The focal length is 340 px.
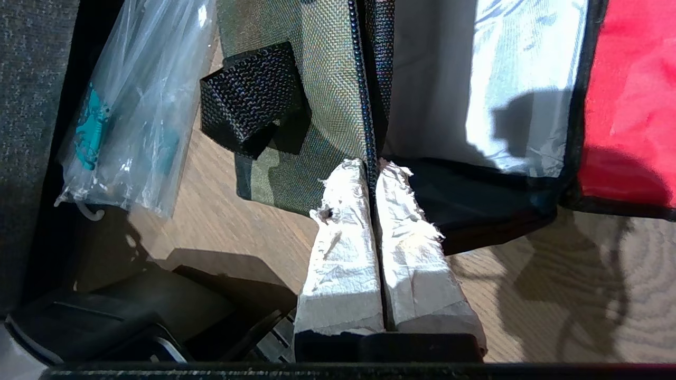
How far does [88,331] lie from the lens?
292 millimetres

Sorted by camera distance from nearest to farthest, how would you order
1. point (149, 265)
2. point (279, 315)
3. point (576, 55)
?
point (576, 55) → point (279, 315) → point (149, 265)

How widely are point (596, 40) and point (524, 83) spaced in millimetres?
53

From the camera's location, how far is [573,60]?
0.837 ft

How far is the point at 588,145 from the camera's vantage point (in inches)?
10.79

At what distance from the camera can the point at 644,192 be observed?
0.863 ft

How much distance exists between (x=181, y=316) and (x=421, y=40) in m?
0.394

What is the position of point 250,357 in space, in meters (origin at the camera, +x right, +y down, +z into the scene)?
(-0.093, 0.170, 0.345)

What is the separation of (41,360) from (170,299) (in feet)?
0.525

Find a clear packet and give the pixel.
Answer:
(132, 95)

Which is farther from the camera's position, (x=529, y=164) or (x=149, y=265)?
(x=149, y=265)

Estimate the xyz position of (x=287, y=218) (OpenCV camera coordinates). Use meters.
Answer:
(-0.070, 0.036, 0.446)

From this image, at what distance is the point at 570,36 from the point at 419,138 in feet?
0.476

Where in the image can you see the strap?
(253, 100)

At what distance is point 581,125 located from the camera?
26.5 centimetres

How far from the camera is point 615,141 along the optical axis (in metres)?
0.266

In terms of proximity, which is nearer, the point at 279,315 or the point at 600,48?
the point at 600,48

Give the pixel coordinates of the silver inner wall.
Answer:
(486, 79)

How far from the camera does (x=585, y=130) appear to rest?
26.9 centimetres

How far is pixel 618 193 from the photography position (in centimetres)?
27.0
